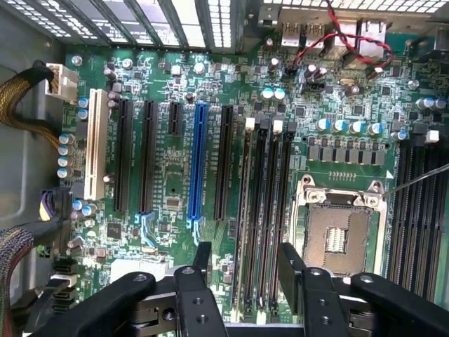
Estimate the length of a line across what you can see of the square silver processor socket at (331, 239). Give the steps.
True size ≈ 4.8 cm
Opposite edges: (306, 236), (365, 243)
Apparent size = √((365 − 306)² + (243 − 236)²) = 59 px
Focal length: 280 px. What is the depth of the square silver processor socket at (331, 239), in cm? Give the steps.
Depth = focal length × true size ÷ apparent size = 280 × 4.8 ÷ 59 = 22.8 cm
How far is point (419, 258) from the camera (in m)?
0.22
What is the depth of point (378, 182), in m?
0.22
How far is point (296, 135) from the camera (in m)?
0.22
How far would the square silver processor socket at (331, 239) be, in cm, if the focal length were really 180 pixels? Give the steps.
Depth = focal length × true size ÷ apparent size = 180 × 4.8 ÷ 59 = 14.6 cm
